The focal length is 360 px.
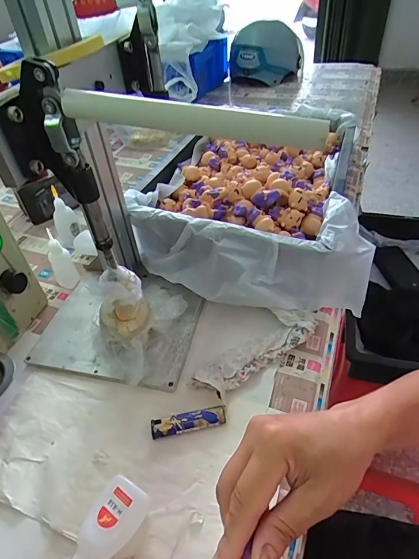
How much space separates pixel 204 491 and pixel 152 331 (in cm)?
19.7

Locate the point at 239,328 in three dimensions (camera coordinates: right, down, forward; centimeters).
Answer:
(4.1, 6.6, 48.8)

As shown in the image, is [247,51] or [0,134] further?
[247,51]

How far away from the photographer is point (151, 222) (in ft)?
1.68

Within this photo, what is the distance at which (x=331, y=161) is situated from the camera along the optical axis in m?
0.65

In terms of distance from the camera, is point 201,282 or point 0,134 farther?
point 201,282

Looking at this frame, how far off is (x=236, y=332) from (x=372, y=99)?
2.952 feet

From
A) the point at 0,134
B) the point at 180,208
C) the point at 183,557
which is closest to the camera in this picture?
the point at 0,134

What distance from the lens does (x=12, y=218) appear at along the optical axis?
723mm

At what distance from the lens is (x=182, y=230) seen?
511 millimetres

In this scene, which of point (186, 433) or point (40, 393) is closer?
point (186, 433)

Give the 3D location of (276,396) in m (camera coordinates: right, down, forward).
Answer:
(0.078, 0.136, 0.418)

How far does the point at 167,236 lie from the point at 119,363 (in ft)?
0.63

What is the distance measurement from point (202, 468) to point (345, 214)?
363 mm

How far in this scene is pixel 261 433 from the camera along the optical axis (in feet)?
0.79

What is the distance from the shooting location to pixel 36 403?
0.42 metres

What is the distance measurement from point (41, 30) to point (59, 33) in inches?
0.99

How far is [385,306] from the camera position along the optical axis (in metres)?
0.72

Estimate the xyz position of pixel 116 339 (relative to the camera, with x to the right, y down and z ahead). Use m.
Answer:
(-0.116, 0.075, 0.448)

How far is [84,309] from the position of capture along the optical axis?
51.4cm

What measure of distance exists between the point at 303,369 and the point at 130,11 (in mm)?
466

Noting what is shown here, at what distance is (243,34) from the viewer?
115.3 cm

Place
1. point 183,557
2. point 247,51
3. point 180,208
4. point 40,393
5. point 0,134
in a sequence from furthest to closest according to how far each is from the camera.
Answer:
1. point 247,51
2. point 180,208
3. point 40,393
4. point 183,557
5. point 0,134
